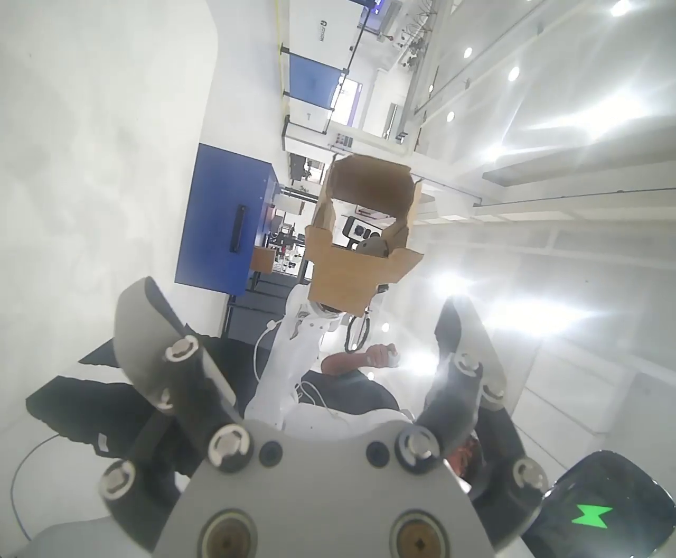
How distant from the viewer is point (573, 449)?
4245mm

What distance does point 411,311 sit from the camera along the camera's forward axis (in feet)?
25.11

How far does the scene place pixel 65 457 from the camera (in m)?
1.25

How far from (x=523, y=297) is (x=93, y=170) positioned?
7.46 m

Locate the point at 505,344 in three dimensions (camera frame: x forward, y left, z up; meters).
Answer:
(5.985, -4.308, -1.585)

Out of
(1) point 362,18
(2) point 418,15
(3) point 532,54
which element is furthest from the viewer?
(2) point 418,15

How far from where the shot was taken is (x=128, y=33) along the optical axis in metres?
0.26

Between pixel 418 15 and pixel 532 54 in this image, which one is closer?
pixel 532 54

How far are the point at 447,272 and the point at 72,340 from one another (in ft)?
25.55

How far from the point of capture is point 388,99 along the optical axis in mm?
6349

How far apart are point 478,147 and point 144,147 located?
741.3 cm

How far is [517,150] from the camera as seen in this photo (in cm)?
526.9

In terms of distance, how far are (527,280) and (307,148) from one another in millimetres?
6222

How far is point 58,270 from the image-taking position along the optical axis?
0.26 metres

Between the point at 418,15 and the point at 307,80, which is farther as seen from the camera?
the point at 418,15

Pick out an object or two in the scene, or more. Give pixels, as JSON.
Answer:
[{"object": "carton", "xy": [346, 275]}]

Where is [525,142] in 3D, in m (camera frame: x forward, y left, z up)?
(5.000, -4.111, 2.839)

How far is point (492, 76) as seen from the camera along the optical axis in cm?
464.5
